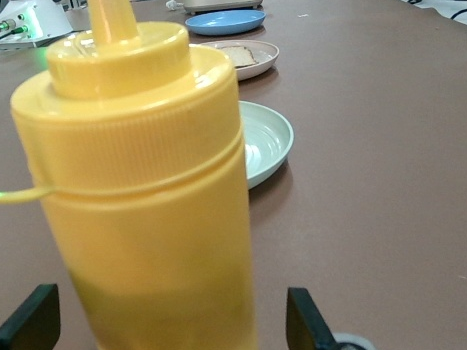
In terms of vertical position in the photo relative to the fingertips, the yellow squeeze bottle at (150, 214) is further up.
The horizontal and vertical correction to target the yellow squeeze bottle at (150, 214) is 2 mm left and 54 mm up.
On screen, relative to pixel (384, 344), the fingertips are higher.
